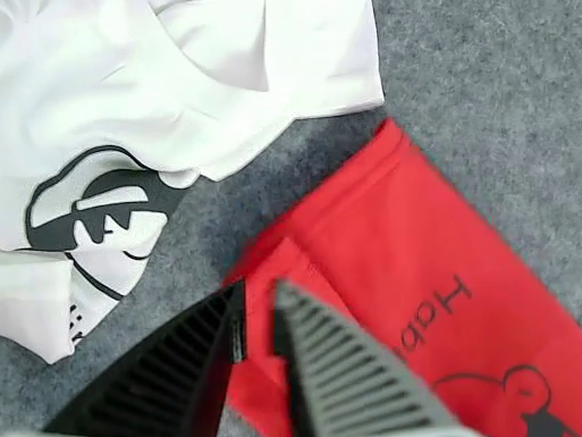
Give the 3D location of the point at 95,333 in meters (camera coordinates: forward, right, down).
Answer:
(0.251, -0.096, 0.056)

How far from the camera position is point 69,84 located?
0.220 m

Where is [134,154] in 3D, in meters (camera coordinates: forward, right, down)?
(0.228, -0.070, -0.028)

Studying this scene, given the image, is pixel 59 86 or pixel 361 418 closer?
pixel 361 418

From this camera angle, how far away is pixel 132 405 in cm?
8.6

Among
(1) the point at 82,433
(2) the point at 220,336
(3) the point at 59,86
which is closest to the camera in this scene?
(1) the point at 82,433

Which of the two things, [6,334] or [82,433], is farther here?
[6,334]

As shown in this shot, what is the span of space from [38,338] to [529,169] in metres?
0.255

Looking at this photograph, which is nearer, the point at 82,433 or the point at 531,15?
the point at 82,433

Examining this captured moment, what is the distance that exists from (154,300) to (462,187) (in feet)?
0.550

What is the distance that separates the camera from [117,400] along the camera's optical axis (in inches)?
3.40

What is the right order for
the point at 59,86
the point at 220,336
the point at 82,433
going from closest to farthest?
the point at 82,433 < the point at 220,336 < the point at 59,86

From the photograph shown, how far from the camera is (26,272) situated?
0.735 ft

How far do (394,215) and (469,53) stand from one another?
8.9cm

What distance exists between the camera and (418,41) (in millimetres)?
260

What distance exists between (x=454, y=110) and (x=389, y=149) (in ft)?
0.135

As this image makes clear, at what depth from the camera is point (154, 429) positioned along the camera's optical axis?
0.081m

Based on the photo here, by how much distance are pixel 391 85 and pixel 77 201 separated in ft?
0.527

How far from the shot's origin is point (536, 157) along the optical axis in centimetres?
27.9

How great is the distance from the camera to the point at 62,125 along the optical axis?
22.3cm

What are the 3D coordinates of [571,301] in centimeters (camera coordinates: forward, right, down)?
(29.6, 15.5, 4.6)

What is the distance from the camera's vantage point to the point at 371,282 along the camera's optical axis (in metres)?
0.267
